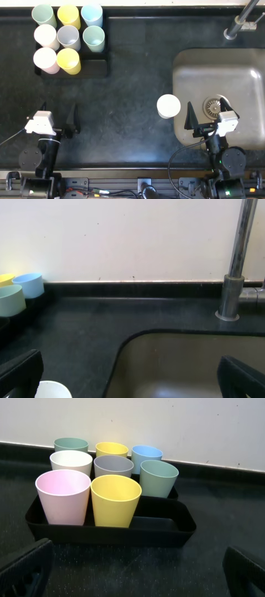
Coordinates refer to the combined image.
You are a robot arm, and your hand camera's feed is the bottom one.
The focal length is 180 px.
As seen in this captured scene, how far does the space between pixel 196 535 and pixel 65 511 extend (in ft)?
0.756

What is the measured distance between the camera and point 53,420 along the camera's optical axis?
1.348ft

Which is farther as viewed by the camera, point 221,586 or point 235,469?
point 235,469

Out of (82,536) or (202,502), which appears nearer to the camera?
(82,536)

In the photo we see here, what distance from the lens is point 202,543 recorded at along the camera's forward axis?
1.035 ft

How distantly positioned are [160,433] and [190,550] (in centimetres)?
28.7

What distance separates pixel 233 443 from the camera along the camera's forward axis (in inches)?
18.88

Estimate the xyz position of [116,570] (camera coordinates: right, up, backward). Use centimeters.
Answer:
(-2.3, -10.1, -24.5)

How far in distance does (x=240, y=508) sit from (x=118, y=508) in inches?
13.22

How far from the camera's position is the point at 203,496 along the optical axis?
17.72 inches

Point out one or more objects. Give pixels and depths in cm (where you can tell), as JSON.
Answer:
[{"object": "yellow cup", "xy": [115, 500]}, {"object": "pink cup", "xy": [64, 497], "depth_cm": 23.0}]

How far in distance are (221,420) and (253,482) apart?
226 mm

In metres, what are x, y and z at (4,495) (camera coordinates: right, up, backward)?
(-0.251, 0.004, -0.343)

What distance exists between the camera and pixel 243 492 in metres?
0.502

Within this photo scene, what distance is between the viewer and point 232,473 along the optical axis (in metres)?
0.516

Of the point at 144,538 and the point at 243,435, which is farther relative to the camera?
the point at 243,435

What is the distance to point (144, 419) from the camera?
1.383ft

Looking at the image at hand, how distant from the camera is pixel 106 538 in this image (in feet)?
0.884
